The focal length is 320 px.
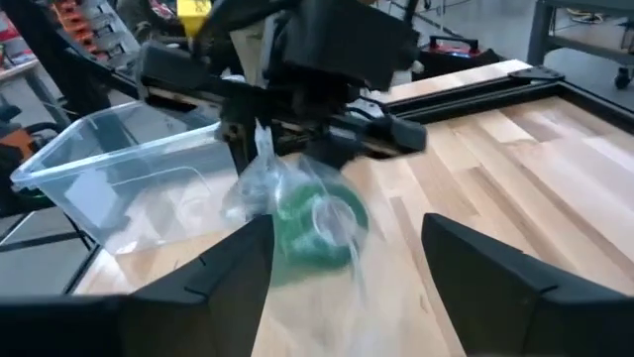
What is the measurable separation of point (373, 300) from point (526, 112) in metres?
0.406

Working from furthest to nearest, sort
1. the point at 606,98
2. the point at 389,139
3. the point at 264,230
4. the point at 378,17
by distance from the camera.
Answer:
the point at 606,98, the point at 389,139, the point at 378,17, the point at 264,230

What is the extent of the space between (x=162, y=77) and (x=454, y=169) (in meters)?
0.379

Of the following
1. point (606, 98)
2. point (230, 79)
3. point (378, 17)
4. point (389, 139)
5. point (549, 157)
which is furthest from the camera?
point (606, 98)

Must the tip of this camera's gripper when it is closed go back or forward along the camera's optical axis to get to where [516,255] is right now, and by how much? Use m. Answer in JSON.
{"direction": "back", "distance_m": 0.035}

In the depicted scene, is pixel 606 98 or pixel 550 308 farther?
pixel 606 98

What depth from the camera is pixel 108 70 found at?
18.25 inches

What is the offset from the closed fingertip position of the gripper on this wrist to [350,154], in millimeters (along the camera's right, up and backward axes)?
(10, 33, -93)

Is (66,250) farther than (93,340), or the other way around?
(66,250)

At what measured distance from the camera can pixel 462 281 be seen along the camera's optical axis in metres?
0.083

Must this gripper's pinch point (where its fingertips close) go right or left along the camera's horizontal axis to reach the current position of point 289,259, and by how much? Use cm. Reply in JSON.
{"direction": "left", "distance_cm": 2.2}

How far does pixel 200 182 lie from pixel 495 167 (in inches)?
14.57

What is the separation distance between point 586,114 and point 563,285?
544 millimetres

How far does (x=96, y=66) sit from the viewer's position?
1.507ft

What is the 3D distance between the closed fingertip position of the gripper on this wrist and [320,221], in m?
0.027

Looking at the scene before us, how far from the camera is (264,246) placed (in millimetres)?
100

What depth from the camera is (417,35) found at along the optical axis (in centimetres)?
15.2

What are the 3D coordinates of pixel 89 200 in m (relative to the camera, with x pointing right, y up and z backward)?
(-0.263, -0.027, -0.371)

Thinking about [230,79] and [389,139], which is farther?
[389,139]

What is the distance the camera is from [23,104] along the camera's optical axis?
9.617 feet

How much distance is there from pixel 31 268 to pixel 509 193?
2.253m

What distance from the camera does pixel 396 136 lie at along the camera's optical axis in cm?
21.1

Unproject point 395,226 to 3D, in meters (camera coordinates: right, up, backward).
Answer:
(0.090, -0.056, -0.369)

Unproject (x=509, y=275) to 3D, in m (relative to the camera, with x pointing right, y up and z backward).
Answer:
(0.040, -0.020, -0.066)

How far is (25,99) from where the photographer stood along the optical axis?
9.579 ft

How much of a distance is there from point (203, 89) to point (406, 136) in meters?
0.128

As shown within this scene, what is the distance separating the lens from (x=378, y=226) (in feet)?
1.230
